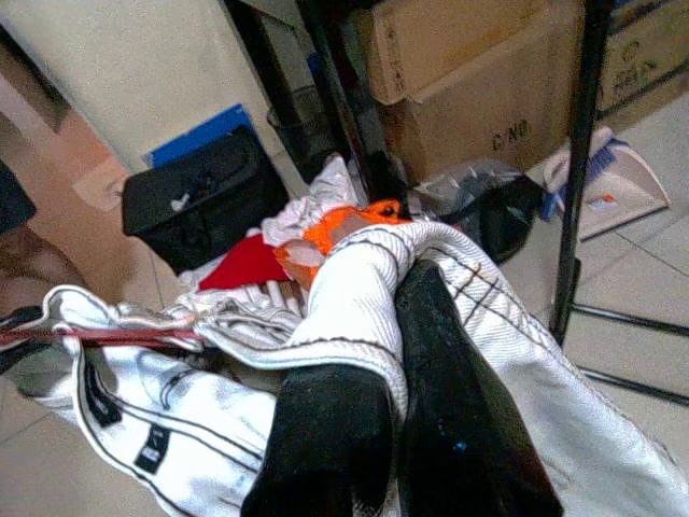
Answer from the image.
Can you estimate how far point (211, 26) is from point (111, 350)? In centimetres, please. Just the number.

129.2

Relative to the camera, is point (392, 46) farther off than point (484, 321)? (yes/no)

Yes.

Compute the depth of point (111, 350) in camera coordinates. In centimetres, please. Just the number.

29.0

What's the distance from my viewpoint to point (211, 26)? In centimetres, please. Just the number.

131.2

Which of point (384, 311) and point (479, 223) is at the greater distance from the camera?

point (479, 223)

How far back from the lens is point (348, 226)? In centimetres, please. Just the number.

89.0

